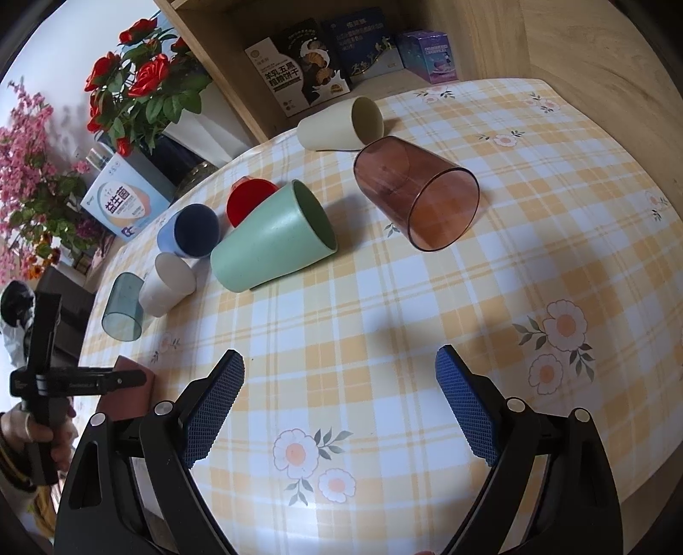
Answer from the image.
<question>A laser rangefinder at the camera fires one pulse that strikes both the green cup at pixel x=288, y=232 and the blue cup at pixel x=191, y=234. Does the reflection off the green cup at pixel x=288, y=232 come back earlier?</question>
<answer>yes</answer>
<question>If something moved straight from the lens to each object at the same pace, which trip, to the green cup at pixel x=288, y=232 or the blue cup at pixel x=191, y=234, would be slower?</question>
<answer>the blue cup</answer>
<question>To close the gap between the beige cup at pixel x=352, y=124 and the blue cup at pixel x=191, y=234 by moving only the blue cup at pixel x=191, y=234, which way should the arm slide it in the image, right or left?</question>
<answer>right</answer>
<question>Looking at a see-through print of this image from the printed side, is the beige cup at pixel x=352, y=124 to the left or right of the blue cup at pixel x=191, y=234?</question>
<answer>right</answer>
